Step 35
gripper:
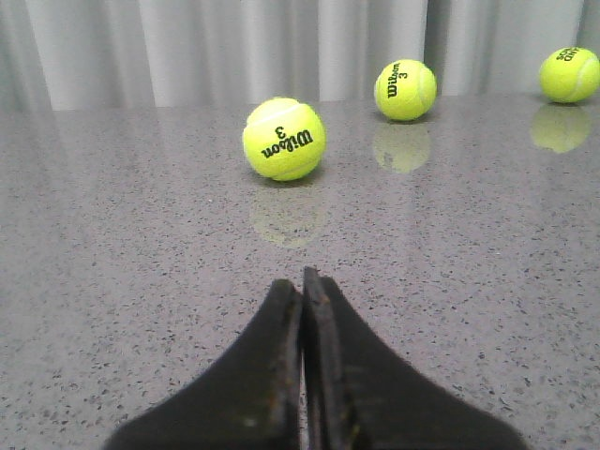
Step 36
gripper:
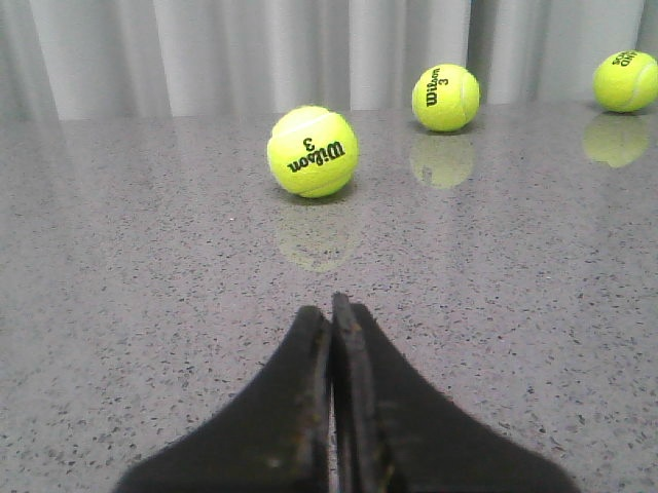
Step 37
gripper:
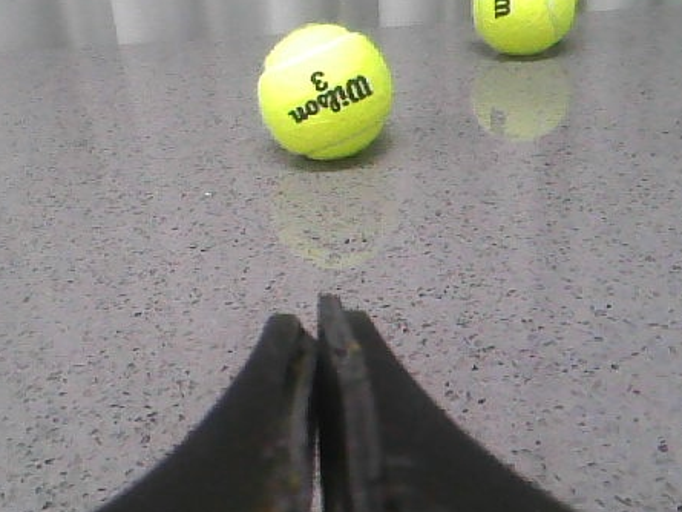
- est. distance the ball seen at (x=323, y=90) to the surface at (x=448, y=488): 0.297 m
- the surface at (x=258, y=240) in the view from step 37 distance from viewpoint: 0.321 m
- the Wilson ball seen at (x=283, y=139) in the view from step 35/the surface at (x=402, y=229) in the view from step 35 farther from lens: the Wilson ball seen at (x=283, y=139) in the view from step 35
